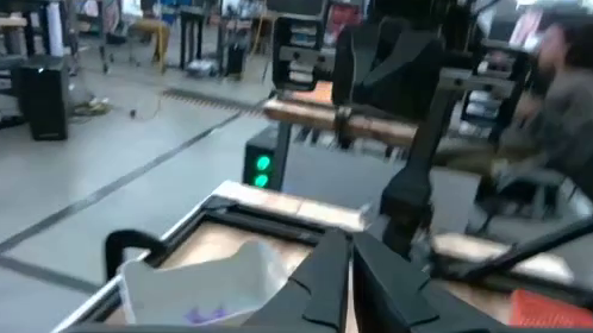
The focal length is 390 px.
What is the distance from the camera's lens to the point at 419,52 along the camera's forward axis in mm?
250

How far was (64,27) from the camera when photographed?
3.978 meters

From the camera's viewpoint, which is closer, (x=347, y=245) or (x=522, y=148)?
(x=347, y=245)

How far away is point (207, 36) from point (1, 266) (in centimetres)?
429.3

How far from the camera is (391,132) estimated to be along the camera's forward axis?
1.646 m

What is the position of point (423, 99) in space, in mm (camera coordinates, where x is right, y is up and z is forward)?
(88, 46, 264)

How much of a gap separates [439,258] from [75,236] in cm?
200.0

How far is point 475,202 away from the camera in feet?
5.571

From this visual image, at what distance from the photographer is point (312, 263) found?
0.263 feet

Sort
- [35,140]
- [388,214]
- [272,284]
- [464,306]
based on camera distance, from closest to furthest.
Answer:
[464,306] → [272,284] → [388,214] → [35,140]

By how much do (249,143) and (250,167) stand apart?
5.69 inches

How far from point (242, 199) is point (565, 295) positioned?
63.8 cm

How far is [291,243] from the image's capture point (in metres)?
0.721

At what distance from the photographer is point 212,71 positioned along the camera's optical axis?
18.885 feet

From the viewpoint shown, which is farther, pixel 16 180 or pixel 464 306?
pixel 16 180

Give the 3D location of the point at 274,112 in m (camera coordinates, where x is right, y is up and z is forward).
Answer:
(-0.095, 0.242, 1.758)

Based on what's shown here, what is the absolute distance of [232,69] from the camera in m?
5.597

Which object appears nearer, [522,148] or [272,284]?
[272,284]

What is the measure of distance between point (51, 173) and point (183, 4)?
3417mm

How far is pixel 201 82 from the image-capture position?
5.727 metres

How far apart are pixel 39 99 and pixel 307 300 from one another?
146.14 inches

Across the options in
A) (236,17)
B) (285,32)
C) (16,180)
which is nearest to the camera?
(285,32)

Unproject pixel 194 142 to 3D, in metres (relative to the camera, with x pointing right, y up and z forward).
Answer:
(-0.939, 0.223, 3.663)
